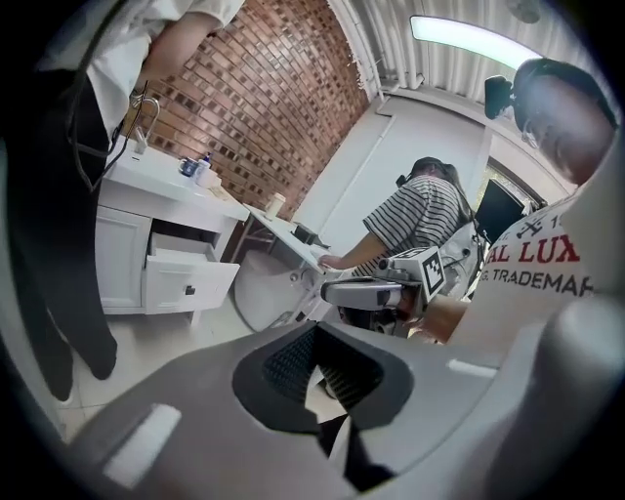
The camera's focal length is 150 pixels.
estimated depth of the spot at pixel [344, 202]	140.7cm
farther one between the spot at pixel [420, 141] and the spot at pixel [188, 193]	the spot at pixel [420, 141]
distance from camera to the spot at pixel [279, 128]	95.2cm
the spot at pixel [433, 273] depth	17.8cm
